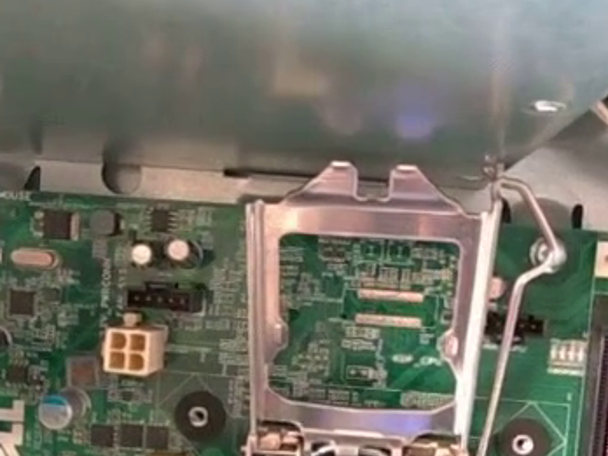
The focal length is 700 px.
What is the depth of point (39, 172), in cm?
17.1
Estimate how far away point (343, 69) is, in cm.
8.2
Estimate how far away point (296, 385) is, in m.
0.162
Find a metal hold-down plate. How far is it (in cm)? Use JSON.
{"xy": [292, 428], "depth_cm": 15.7}
